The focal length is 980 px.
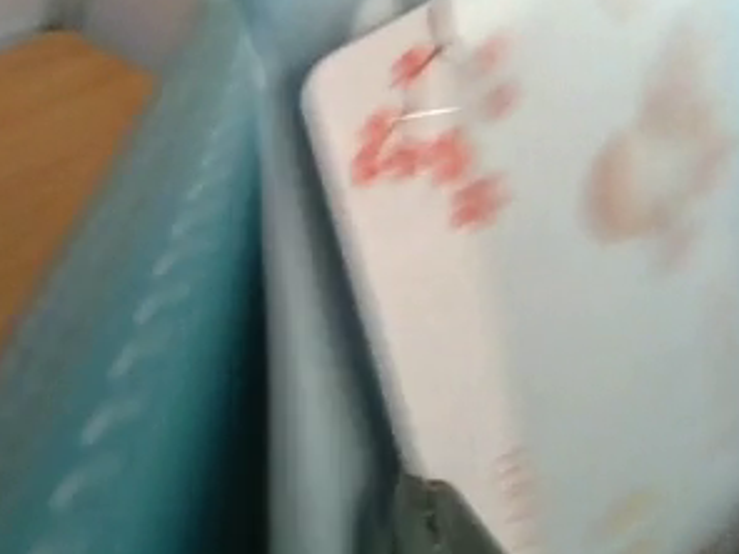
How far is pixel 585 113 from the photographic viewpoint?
10.1cm

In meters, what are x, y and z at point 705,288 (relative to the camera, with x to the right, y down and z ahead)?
(0.041, 0.001, 0.124)

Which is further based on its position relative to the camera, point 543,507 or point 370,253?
point 543,507

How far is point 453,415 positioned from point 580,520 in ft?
0.095

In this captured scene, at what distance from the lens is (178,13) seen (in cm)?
89.7

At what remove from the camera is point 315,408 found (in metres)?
0.084

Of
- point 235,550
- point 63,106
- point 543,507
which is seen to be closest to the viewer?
point 235,550

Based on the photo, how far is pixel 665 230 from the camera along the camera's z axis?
115 mm

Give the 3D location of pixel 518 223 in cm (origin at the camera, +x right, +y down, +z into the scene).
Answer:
(1.5, -0.5, 9.9)

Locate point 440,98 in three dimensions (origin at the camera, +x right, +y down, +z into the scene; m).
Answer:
(0.006, -0.016, 0.089)

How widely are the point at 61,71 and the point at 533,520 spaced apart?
0.840 m

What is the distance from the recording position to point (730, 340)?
130mm

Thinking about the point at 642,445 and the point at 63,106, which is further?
the point at 63,106

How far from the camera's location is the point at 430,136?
0.292 feet

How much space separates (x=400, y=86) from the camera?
8.5 centimetres

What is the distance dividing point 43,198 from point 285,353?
0.684 m

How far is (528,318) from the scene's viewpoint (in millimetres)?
103

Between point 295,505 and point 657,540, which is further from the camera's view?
point 657,540

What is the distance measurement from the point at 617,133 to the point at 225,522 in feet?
0.189

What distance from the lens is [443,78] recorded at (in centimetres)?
8.8

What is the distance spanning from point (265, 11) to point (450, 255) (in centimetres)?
2.9

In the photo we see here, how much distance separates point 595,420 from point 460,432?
0.073ft

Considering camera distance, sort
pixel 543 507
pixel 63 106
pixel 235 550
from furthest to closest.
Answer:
pixel 63 106
pixel 543 507
pixel 235 550
